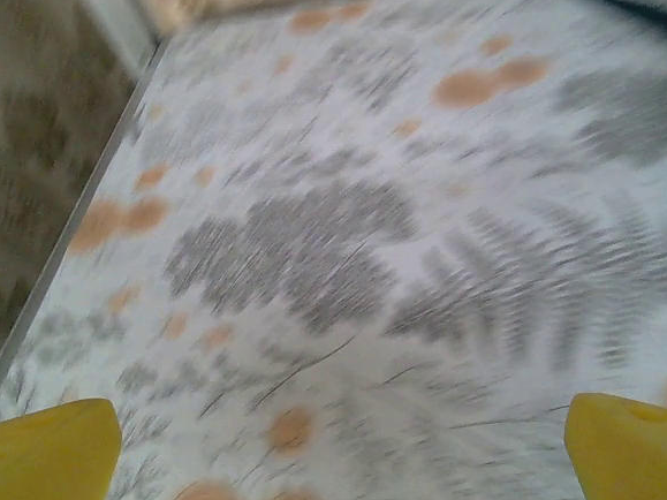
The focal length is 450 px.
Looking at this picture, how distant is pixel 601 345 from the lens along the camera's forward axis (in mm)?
199

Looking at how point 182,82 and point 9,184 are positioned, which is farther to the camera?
point 182,82

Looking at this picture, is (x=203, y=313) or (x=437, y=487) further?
(x=203, y=313)

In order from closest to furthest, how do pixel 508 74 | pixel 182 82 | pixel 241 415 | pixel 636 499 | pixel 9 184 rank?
pixel 636 499
pixel 241 415
pixel 508 74
pixel 9 184
pixel 182 82

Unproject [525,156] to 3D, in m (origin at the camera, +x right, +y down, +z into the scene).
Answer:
(0.116, -0.057, 0.271)

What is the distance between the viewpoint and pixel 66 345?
264 mm

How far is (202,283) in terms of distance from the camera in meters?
0.268

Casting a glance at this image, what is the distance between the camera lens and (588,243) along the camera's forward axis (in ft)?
0.752

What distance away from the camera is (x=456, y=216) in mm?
256

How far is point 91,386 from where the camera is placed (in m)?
0.244

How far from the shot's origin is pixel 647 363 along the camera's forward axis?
0.191 m

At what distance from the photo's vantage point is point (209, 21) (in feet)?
1.529

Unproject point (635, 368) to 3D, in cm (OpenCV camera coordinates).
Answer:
(13.0, 5.1, 19.1)

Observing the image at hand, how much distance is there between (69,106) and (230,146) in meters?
0.196

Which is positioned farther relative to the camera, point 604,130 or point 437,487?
point 604,130

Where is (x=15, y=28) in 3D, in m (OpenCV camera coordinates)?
(-0.262, -0.183, 0.367)

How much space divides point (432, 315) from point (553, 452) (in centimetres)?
7.8

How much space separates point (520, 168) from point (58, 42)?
1.363 ft

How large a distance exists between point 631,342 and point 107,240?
0.312 meters

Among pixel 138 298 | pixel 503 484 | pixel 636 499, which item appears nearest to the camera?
pixel 636 499

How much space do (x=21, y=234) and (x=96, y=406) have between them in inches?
13.60

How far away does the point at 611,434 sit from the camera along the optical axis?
3.12 inches

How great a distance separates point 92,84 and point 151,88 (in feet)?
0.279
